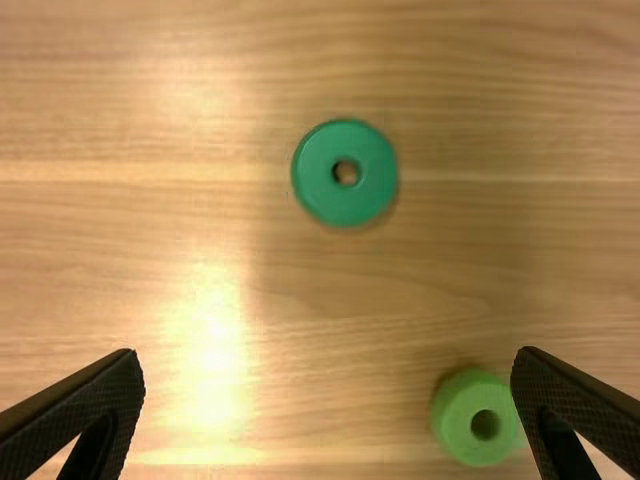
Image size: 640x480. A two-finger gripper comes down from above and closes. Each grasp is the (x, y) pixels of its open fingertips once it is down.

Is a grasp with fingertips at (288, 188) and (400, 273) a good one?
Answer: No

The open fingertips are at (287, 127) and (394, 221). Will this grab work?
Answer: Yes

